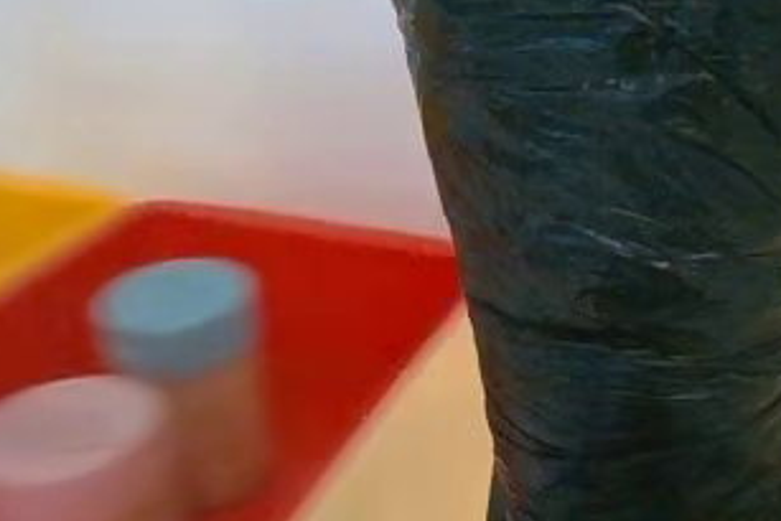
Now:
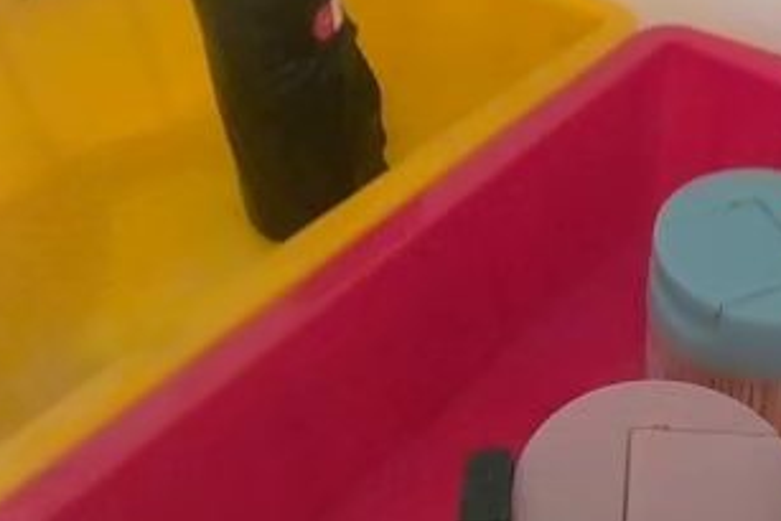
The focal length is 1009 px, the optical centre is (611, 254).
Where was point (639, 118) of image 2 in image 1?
[132, 264]
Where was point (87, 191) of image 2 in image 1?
out of view
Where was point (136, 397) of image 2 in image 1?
out of view
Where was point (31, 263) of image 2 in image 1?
out of view
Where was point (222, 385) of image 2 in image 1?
out of view
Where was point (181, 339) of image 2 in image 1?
out of view
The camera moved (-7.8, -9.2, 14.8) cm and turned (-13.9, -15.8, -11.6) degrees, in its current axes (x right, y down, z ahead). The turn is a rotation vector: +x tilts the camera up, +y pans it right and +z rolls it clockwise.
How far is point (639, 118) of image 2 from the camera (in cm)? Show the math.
Same point in image 1: (132, 264)
Lens distortion: small
Corrected for the turn = (132, 264) rotated by (13.9, 15.8, 11.6) degrees = (460, -41)
Disparity in x = 460 - 639 = -179 px
Pixels from centre = 460 - 611 = -151 px
Depth = (focal length * move right - pixels from centre * move ahead) / disparity = (1009 * (-7.8) - (-151) * 14.8) / (-179) = (-7870.2 - (-2234.8)) / (-179) = -5635.4 / (-179) = 31.5 cm
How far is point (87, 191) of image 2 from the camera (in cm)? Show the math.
Same point in image 1: out of view, so can't triangulate
Estimated depth ~ 34.7 cm
